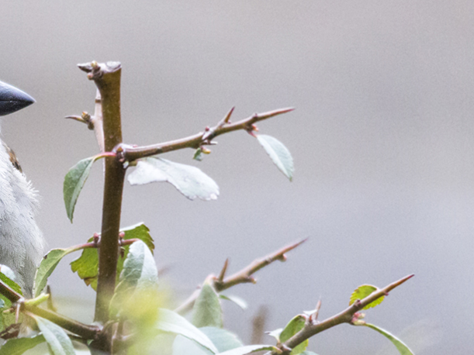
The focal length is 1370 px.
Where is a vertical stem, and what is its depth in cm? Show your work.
Pixel: (109, 186)
Edges: (105, 321), (111, 63)
Size in the image = √((111 − 105)² + (321 − 63)²) = 258 px
Real size ≈ 5.5 cm
Depth = focal length × real size ÷ size in the image = 1370 × 5.5 ÷ 258 = 29.2 cm
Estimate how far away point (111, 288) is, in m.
0.29
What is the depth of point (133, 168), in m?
0.29
